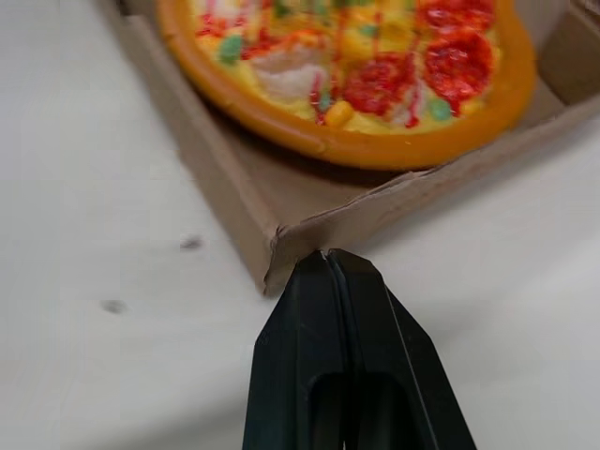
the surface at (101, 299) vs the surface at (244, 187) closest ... The surface at (244, 187)
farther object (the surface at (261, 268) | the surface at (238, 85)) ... The surface at (238, 85)
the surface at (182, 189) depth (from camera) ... 14 cm
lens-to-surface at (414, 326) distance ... 7 cm
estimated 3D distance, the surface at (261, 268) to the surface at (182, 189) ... 5 cm
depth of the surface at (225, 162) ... 10 cm
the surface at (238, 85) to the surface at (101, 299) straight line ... 9 cm
